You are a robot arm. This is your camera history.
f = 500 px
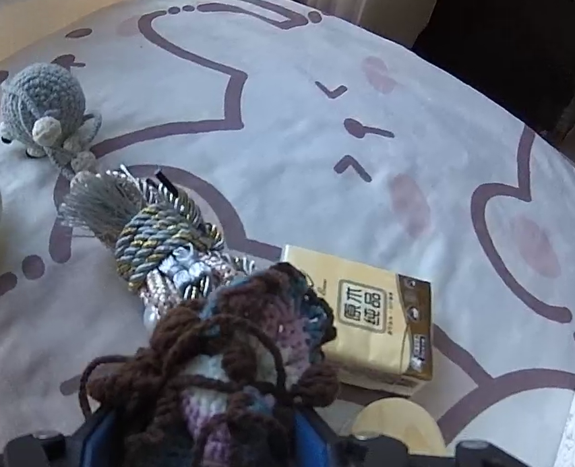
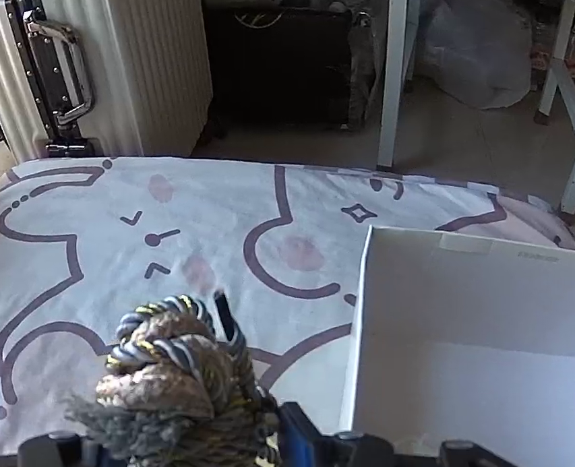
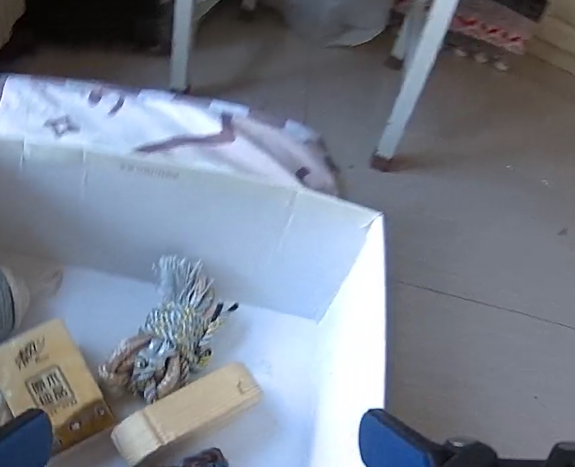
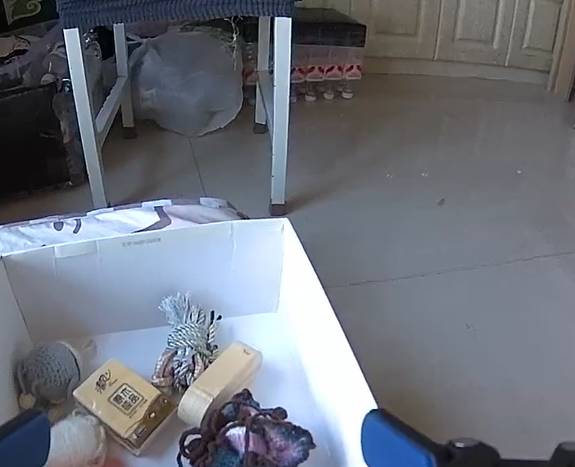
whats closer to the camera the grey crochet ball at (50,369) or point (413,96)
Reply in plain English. The nearer to the camera, of the grey crochet ball at (50,369) and point (413,96), is the grey crochet ball at (50,369).
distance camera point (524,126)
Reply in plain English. By my estimate, point (524,126) is 144.4 cm from the camera.
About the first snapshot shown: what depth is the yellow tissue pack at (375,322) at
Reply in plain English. The distance from the camera to the yellow tissue pack at (375,322) is 20.9 cm.
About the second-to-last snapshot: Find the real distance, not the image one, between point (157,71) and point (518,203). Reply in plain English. A straight line from point (157,71) to point (518,203) would be 64.8 cm long.
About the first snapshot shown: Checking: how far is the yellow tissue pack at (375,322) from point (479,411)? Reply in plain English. The actual distance between the yellow tissue pack at (375,322) and point (479,411) is close to 7.6 cm.
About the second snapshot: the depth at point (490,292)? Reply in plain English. Measured from the camera, point (490,292) is 35.1 cm away.
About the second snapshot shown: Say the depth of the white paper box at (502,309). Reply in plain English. The z-distance from the camera to the white paper box at (502,309) is 36.0 cm.
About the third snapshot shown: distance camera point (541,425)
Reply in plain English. Measured from the camera, point (541,425) is 53.6 cm away.
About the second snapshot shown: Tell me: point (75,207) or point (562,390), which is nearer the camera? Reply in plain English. Out of point (75,207) and point (562,390), closest to the camera is point (562,390).
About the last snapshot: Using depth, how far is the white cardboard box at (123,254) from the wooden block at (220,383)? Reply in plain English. Measured point to point, the white cardboard box at (123,254) and the wooden block at (220,383) are 14.1 cm apart.
